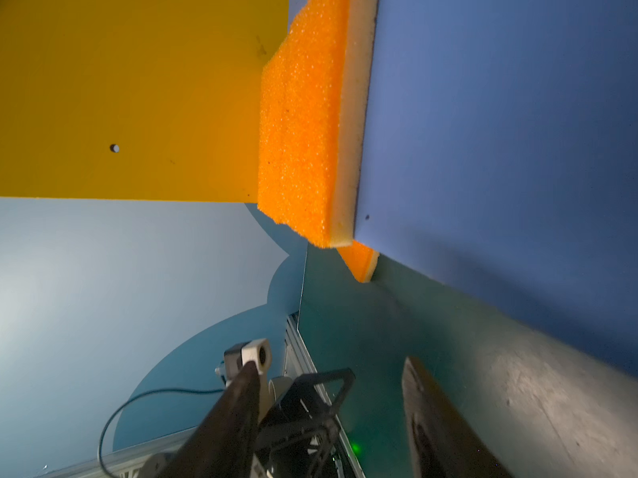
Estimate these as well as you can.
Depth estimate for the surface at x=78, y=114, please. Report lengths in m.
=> 0.187 metres
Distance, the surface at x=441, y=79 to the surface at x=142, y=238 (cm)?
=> 57.7 centimetres
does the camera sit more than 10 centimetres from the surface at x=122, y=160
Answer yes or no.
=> yes
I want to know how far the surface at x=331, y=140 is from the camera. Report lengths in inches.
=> 4.7 inches
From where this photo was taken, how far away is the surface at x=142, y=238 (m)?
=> 0.520 metres
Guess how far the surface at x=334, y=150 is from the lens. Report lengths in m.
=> 0.121 metres
